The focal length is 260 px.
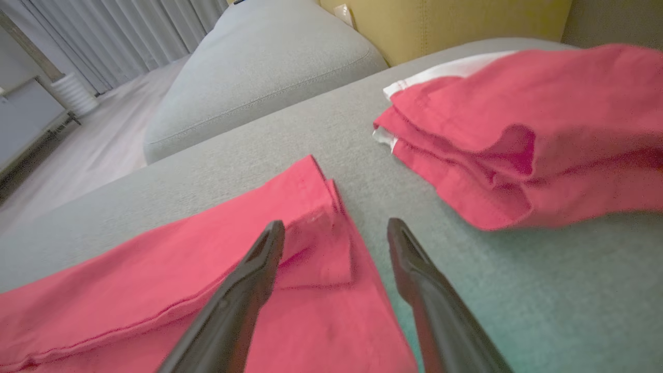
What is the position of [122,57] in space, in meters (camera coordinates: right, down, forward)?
(-2.547, -1.824, 2.978)

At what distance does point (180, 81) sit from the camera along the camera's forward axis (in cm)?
64.9

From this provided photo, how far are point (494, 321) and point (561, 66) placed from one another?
15.9 centimetres

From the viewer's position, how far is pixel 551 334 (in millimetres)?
105

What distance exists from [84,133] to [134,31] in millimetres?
1617

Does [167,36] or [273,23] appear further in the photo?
[167,36]

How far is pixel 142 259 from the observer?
0.17 meters

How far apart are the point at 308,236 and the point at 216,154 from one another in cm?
19.6

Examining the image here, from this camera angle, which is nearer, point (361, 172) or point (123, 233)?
point (361, 172)

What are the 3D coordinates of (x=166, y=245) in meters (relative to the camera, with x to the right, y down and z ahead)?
(-0.115, 0.027, 0.175)

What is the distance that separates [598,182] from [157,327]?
236 mm

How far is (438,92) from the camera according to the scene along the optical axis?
175mm

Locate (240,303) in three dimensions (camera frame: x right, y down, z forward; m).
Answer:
(-0.025, 0.027, 0.070)

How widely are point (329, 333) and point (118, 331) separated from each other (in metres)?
0.12

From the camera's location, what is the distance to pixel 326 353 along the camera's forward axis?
0.376 feet

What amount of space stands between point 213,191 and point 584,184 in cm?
24.7

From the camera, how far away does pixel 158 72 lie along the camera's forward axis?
2.90 metres

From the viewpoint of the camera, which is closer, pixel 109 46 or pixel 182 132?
pixel 182 132

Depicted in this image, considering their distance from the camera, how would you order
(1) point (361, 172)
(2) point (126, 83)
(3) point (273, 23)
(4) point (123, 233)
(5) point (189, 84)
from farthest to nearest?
(2) point (126, 83)
(3) point (273, 23)
(5) point (189, 84)
(4) point (123, 233)
(1) point (361, 172)

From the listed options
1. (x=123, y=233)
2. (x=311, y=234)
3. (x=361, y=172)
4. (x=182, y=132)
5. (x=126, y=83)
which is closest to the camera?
(x=311, y=234)

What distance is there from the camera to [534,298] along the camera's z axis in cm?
11.4

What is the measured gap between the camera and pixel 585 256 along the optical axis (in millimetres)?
119

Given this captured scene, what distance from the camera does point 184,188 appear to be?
24.7 centimetres
